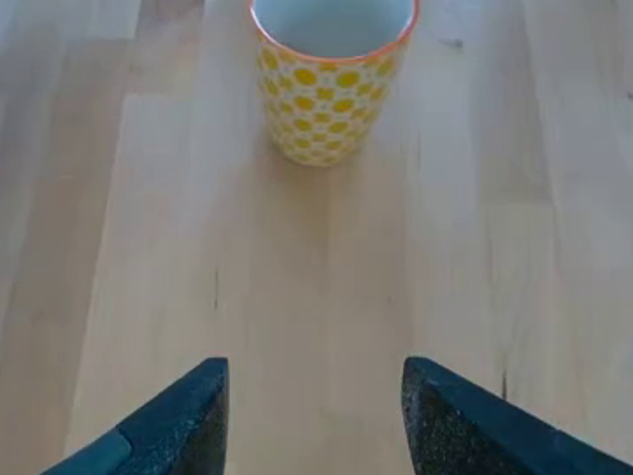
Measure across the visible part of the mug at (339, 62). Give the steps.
True size ≈ 7.4 cm
Edges: (258, 62), (400, 62)
Apparent size = 400 - 258 = 142 px
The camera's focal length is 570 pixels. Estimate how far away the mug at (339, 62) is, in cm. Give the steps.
Distance from the camera = focal length × true size / apparent size = 570 × 7.4 / 142 = 29.7 cm
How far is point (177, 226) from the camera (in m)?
0.353
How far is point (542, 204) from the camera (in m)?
0.357
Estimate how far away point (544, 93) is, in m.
0.388
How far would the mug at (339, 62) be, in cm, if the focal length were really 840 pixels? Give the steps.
Distance from the camera = focal length × true size / apparent size = 840 × 7.4 / 142 = 43.8 cm
